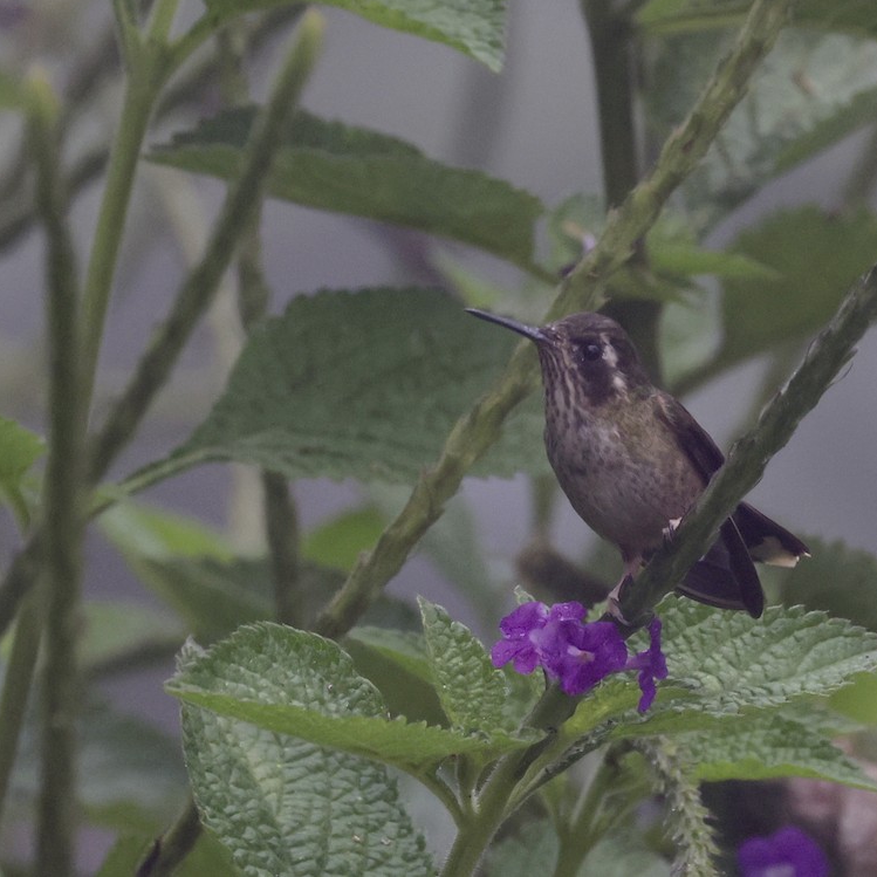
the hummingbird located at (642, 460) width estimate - 3 cm
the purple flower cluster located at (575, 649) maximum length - 3 cm
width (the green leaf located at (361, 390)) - 4 cm
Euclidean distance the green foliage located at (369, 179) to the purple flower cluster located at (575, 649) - 18 cm
